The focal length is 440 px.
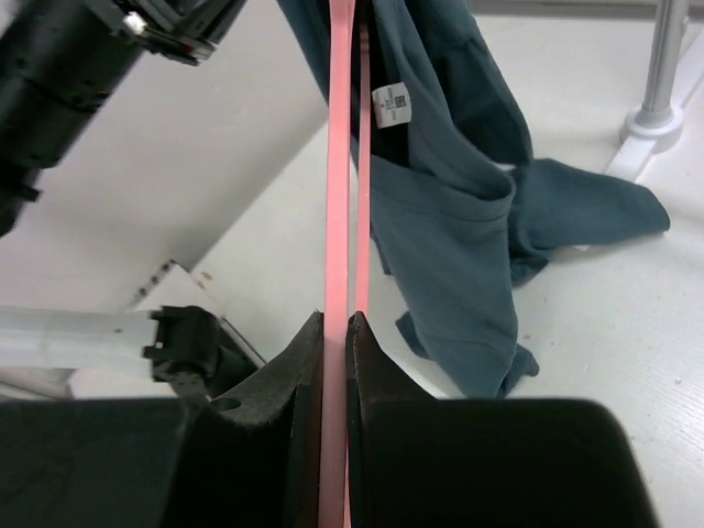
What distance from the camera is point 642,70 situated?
0.563 metres

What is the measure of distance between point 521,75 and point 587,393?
0.486m

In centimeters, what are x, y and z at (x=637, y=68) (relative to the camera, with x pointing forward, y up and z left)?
(56.9, 26.3, -37.5)

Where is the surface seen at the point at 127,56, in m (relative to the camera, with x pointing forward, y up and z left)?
(0.250, 0.122, 0.132)

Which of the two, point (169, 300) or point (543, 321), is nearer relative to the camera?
point (543, 321)

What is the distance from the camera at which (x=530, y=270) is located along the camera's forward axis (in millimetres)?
465

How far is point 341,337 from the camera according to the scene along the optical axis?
0.391 ft

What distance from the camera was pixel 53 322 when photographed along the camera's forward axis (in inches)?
17.31

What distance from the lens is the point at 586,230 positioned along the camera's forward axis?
1.431ft

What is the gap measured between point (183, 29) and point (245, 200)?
2.080 feet

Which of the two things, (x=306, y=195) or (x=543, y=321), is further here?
(x=306, y=195)

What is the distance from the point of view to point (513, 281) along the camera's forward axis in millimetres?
472

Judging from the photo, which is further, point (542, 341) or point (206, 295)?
point (206, 295)

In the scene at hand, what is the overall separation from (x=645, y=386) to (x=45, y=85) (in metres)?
0.502

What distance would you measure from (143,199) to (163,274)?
14.4 centimetres

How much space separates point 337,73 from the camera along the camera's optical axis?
0.148 meters

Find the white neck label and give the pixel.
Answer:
(394, 102)

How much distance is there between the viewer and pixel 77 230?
68.5cm
